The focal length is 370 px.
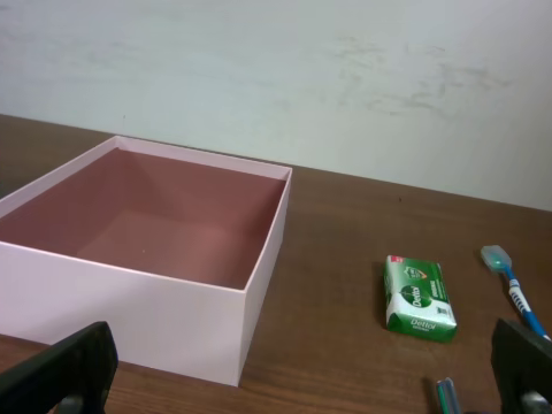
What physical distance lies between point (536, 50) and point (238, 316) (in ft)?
1.785

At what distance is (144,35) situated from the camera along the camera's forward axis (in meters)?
0.570

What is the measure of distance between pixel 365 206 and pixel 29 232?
1.301 feet

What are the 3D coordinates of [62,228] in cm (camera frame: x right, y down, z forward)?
(-18.8, 1.9, 33.8)

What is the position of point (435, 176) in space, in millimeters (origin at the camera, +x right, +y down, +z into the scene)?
(263, -50, 602)

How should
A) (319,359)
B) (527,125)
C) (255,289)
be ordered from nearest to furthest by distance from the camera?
(255,289), (319,359), (527,125)

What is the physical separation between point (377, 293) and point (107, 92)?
0.532 meters

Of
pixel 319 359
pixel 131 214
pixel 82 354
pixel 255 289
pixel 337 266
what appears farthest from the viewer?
pixel 131 214

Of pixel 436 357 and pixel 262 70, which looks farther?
pixel 262 70

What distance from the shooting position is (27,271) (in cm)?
24.1

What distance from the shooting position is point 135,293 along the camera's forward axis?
0.232 meters

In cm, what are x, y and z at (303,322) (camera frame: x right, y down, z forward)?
(2.4, 10.1, 32.6)

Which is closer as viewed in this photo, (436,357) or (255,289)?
(255,289)

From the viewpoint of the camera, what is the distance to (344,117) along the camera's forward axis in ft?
1.905

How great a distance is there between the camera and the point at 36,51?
60.8 centimetres

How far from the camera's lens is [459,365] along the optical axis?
302 millimetres

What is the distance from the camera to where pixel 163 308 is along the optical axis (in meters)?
0.234

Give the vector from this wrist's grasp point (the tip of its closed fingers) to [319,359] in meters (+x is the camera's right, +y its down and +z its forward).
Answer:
(0.030, 0.086, 0.199)

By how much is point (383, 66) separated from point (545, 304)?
1.214 feet

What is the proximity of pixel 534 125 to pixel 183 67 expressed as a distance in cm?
54.2

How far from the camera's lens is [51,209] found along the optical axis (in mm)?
319

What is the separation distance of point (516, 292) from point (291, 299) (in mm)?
239

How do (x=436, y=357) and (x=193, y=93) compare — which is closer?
(x=436, y=357)

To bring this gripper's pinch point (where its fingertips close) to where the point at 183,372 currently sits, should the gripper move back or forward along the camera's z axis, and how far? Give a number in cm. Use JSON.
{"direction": "forward", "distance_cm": 17.0}

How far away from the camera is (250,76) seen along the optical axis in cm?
57.4

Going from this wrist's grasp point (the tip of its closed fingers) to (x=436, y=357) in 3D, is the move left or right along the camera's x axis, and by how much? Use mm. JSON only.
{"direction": "right", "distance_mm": 131}

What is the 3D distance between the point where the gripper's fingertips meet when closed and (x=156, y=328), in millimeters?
176
